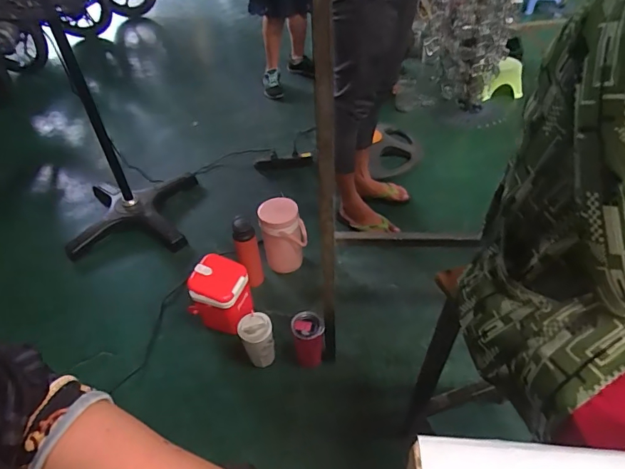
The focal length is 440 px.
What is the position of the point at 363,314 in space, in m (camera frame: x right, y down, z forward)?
(0.176, 0.284, 1.584)

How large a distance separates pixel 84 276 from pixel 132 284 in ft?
0.757

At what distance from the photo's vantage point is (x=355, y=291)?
5.506 ft

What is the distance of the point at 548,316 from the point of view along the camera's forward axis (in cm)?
54.7

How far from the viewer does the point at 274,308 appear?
1.607m

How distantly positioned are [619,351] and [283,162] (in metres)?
1.869

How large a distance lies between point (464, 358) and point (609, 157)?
1140 millimetres

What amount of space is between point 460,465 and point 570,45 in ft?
1.315

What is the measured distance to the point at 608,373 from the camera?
0.492 metres

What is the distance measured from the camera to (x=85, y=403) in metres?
0.307

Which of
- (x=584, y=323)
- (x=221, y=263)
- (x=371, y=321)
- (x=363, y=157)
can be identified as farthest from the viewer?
(x=363, y=157)

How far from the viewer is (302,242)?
1.579m

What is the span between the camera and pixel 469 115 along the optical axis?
147.0 centimetres

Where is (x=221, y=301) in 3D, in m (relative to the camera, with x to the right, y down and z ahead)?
(-0.276, 0.202, 1.325)

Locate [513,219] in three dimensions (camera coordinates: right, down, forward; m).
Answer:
(0.258, -0.020, 0.591)

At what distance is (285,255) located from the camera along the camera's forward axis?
157.5cm

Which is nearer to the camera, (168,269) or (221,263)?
(221,263)

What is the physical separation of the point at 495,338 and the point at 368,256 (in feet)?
3.644

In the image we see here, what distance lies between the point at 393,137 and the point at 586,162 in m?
2.054

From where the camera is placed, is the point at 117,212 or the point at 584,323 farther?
the point at 117,212

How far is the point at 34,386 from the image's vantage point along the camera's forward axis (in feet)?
0.943

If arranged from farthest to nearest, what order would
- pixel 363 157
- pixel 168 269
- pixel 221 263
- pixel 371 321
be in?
pixel 363 157 > pixel 168 269 > pixel 371 321 > pixel 221 263

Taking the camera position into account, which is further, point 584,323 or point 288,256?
point 288,256
